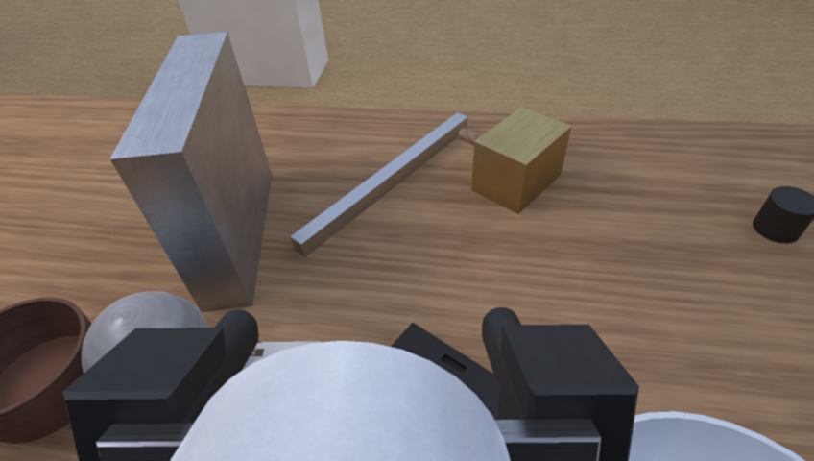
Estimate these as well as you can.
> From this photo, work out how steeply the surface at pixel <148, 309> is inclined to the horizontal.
Roughly 22 degrees
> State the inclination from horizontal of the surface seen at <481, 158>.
Roughly 90 degrees
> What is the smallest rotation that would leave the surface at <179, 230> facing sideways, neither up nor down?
Roughly 0 degrees
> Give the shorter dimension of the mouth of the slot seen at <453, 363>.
Roughly 5 millimetres
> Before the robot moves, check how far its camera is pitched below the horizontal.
Roughly 45 degrees
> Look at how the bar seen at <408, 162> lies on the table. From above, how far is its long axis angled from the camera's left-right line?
Roughly 50 degrees
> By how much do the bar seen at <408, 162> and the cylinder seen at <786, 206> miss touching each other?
Roughly 254 millimetres
